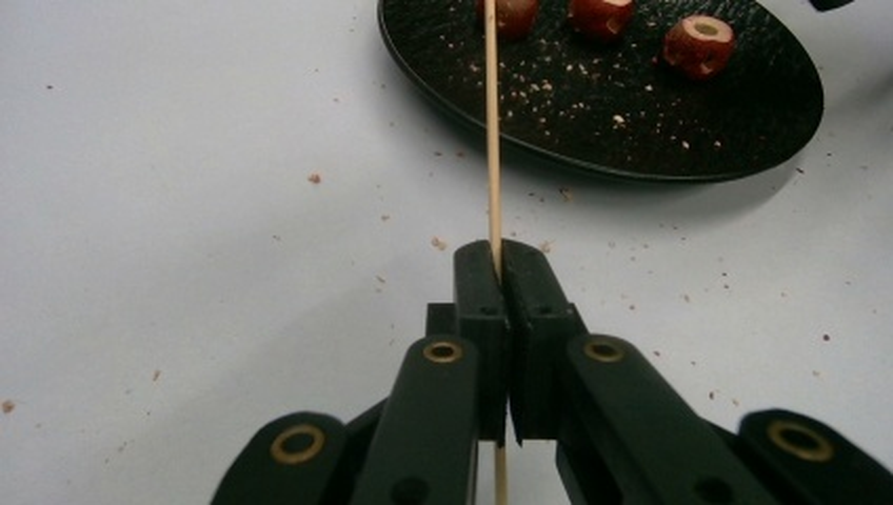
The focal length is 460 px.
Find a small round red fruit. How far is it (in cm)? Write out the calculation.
Location: (698, 41)
Edge pixels: (670, 31), (726, 60)
Apparent size = sqrt((726 - 670)**2 + (60 - 31)**2) = 63 px
Physical size ~ 2.9 cm
Distance = focal length * physical size / apparent size = 460 * 2.9 / 63 = 21.2 cm
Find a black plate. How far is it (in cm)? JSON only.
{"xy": [599, 110], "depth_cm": 20.0}
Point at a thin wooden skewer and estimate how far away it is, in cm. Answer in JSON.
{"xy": [500, 463], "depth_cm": 9.0}
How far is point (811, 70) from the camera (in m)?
0.214
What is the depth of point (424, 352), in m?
0.071
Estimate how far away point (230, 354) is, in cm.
13.3
